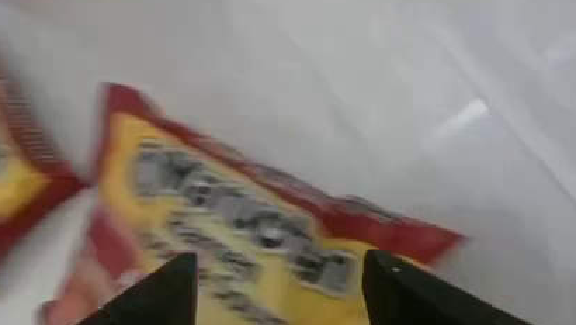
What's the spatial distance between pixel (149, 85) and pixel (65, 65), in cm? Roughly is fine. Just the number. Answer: 6
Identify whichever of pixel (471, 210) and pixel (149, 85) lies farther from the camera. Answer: pixel (149, 85)
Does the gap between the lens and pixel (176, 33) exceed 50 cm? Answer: nope
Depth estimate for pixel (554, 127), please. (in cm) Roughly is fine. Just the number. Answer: 15
